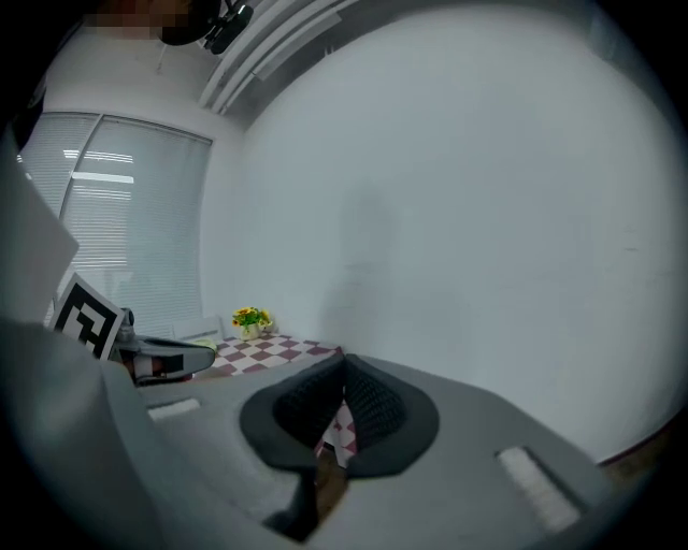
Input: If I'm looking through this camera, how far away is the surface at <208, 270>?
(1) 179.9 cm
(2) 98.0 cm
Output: 2
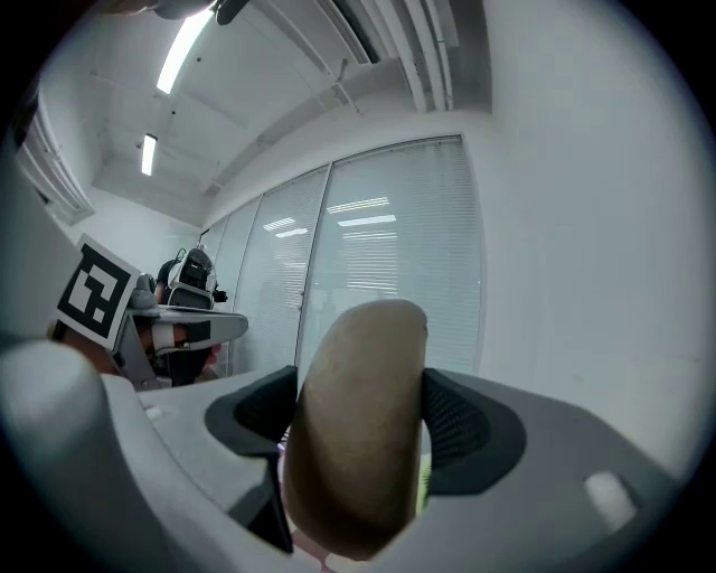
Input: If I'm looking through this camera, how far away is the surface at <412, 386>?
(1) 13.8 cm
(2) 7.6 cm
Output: 2
